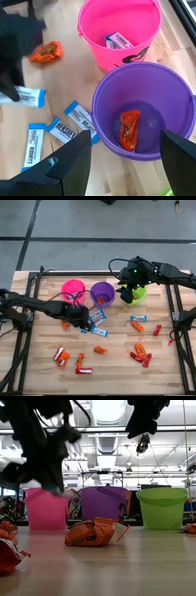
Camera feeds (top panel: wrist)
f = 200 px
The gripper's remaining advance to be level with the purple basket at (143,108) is 10.7 inches.
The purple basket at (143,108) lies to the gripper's right.
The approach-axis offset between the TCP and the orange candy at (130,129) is 8.9 inches.
